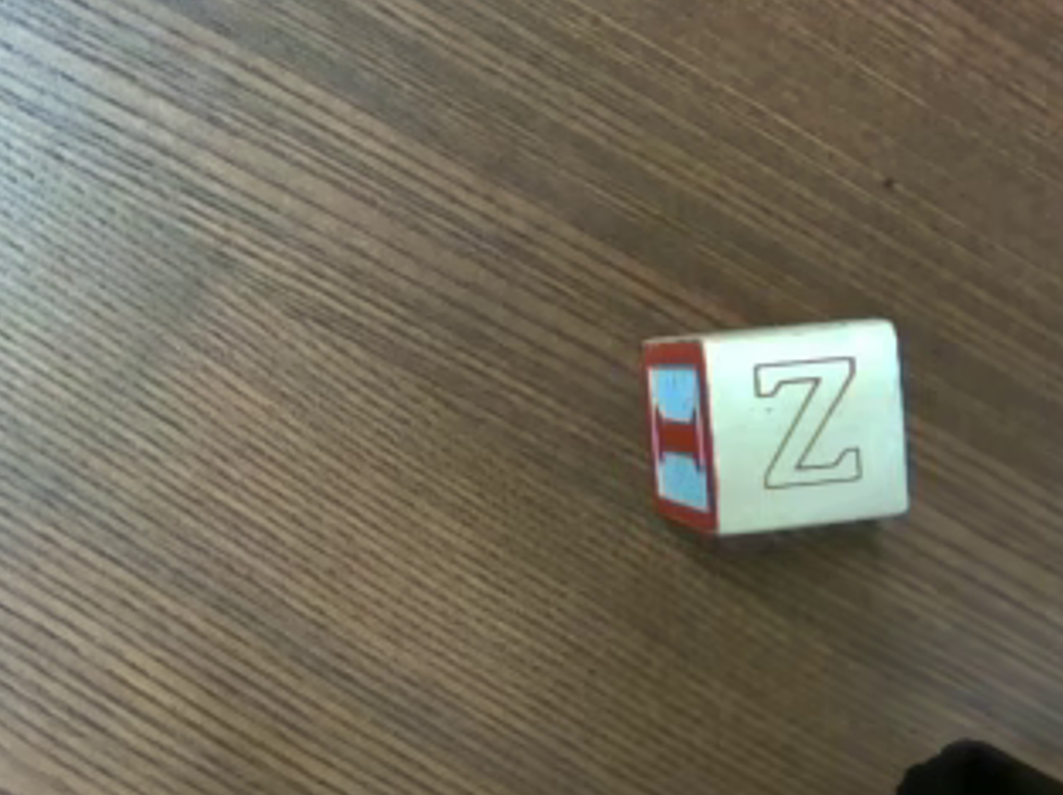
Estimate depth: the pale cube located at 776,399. 16.3 centimeters.
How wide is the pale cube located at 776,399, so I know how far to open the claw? 3.8 centimeters.
